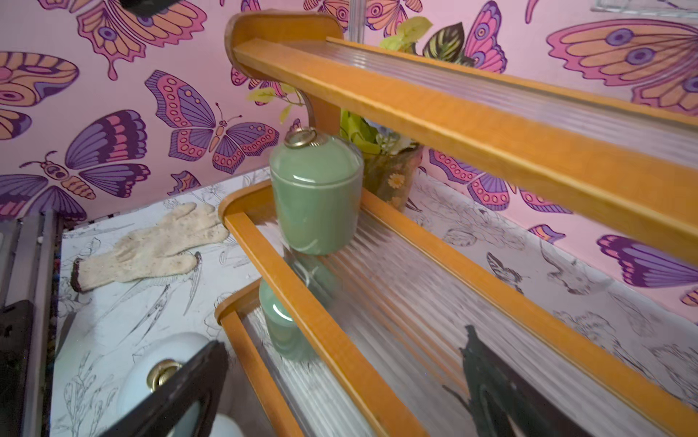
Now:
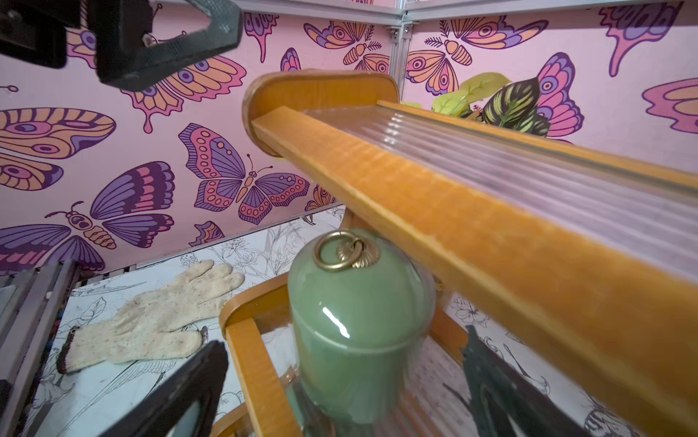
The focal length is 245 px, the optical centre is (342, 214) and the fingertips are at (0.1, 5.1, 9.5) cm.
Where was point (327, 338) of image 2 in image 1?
[300, 184]
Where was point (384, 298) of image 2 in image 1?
[330, 161]
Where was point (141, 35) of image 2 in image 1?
out of view
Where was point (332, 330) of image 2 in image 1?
[300, 182]
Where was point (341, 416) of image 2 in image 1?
[313, 250]
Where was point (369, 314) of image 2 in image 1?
[323, 168]
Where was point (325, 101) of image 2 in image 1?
[285, 35]
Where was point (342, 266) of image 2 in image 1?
[303, 144]
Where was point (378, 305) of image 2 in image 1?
[327, 164]
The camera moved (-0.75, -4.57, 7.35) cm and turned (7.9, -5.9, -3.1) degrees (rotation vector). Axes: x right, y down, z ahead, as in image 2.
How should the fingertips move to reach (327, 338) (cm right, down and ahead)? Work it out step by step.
Match in image 1: (300, 184)
Lens distortion: small, but non-square pixels can throw off triangulation
Estimated depth ≈ 10.6 cm
Right of the camera ≈ -0.7 cm
Down from the camera ≈ 5.0 cm
From the fingertips = (right, down, depth) - fingertips = (-0.7, 5.0, 10.6) - (0.1, 5.1, 9.5) = (-0.8, -0.1, 1.1) cm
Is that point where the fingertips would close? maybe
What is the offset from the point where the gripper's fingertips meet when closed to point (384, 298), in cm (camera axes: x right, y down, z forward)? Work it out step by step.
Match in image 1: (330, 161)
Lens distortion: small, but non-square pixels can throw off triangulation
Estimated depth ≈ 11.0 cm
Right of the camera ≈ 1.9 cm
Down from the camera ≈ 3.5 cm
From the fingertips = (right, down, depth) - fingertips = (1.9, 3.5, 11.0) - (0.1, 5.1, 9.5) = (1.8, -1.6, 1.5) cm
Is that point where the fingertips would close? no
